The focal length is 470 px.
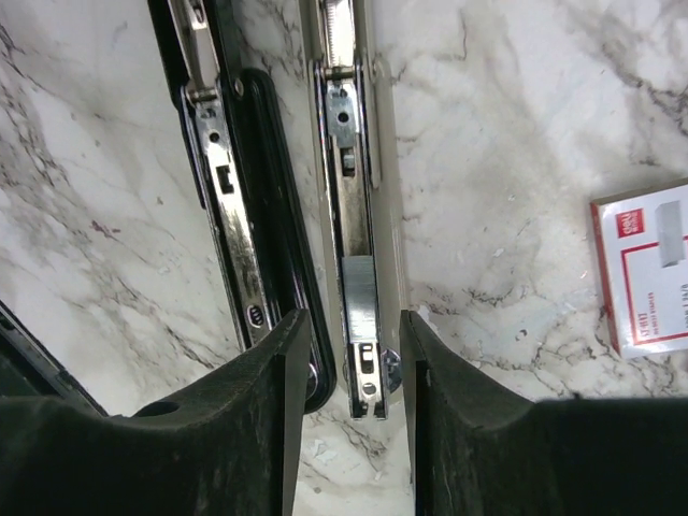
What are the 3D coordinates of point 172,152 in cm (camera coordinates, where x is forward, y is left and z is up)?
(20.9, 7.4, 4.6)

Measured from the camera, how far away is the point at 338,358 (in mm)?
220

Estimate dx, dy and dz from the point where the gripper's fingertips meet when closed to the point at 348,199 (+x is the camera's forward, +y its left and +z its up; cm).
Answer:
(2.8, 0.2, 4.2)

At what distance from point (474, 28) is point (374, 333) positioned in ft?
0.413

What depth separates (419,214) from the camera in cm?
19.7

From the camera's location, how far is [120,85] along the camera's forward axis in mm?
204

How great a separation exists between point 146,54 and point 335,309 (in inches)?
5.25

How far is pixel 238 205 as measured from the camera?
0.181 meters

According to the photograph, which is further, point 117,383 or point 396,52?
point 117,383

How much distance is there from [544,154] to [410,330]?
0.348ft

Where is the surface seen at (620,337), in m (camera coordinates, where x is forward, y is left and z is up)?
(0.187, -0.116, -0.033)

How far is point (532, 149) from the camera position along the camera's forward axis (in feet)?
0.595

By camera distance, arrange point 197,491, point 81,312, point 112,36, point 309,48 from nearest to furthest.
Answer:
point 197,491
point 309,48
point 112,36
point 81,312

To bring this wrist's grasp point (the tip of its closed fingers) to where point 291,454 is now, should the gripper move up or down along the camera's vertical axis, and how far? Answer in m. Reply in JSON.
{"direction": "down", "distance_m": 0.027}

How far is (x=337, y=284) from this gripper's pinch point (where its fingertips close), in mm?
54

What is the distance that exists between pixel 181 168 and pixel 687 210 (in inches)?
8.16

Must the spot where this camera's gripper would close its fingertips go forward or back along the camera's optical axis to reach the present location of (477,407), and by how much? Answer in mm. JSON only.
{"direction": "back", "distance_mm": 78}

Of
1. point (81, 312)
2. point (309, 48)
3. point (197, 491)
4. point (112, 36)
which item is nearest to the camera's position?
point (197, 491)

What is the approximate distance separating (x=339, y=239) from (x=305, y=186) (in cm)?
3.3

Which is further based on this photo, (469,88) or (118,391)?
(118,391)

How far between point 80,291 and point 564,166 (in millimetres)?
233

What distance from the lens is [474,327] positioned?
0.208m

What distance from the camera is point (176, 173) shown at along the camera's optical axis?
0.694ft

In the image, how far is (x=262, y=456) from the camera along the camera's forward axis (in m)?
0.083

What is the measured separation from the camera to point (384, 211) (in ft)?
0.621

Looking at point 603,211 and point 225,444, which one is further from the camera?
point 603,211

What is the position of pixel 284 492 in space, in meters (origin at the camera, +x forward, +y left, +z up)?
(0.102, 0.013, -0.051)
